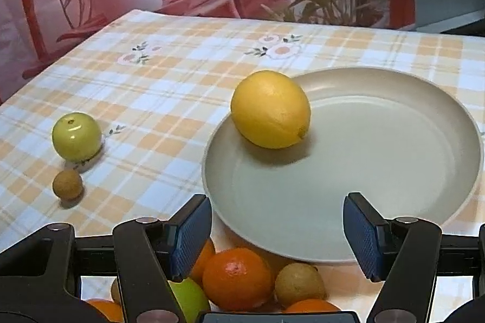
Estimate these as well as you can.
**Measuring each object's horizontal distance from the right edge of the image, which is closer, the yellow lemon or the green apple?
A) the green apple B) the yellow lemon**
B) the yellow lemon

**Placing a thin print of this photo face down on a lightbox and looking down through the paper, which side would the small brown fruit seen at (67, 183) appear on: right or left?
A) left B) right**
B) right

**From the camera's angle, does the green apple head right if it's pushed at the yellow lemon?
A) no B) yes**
B) yes

